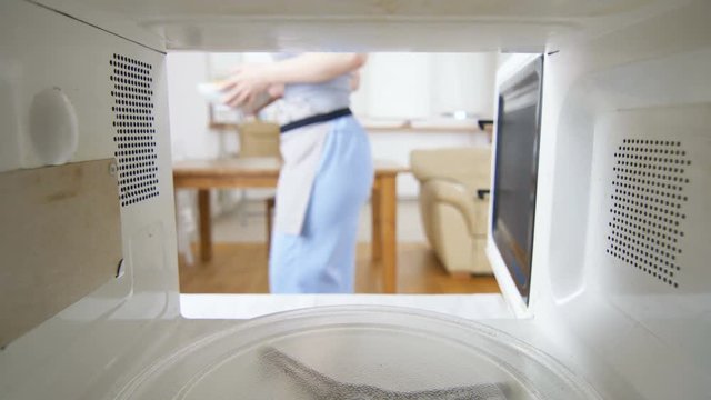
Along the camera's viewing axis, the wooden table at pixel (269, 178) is 3.3 m out.
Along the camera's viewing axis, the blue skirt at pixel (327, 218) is 2.2 m out.
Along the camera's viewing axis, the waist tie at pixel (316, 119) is 2.2 m out.
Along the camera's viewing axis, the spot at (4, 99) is 1.0 m out.
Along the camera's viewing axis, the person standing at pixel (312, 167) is 2.2 m out.
